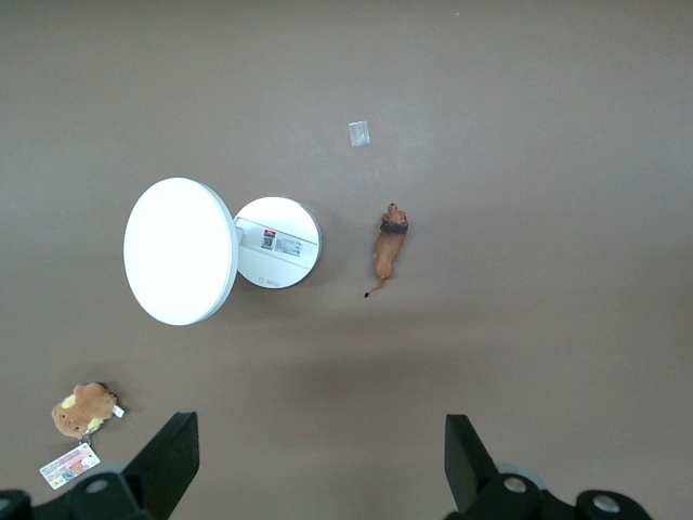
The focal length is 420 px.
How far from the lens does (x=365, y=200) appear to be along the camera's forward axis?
1.828 feet

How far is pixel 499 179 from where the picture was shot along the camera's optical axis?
0.548 meters

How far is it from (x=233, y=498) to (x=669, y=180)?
74.6cm

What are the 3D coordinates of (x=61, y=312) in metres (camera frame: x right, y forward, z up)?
(-0.407, 0.587, -0.067)

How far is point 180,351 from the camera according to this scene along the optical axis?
58.8 cm

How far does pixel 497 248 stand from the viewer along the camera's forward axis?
559mm

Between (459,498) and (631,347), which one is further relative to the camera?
(631,347)

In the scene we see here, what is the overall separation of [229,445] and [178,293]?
362 millimetres

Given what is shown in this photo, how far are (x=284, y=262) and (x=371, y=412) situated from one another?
24.5 cm

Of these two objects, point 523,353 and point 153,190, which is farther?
point 523,353

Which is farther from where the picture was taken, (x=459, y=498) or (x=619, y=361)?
(x=619, y=361)

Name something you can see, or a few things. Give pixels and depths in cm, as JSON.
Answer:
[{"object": "tagged brown plush", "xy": [83, 407], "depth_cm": 56.6}, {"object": "white disc stand", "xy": [277, 239], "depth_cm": 53.7}, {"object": "lion statue", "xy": [388, 247], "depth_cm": 52.5}]

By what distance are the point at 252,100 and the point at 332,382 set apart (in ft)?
1.298

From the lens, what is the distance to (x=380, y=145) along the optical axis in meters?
0.548

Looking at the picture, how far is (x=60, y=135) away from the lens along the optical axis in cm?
55.9

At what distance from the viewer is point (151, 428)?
602 millimetres

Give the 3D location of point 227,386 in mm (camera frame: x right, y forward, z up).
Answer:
(-172, 591, -172)

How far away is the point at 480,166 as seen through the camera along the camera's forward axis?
54.7 centimetres
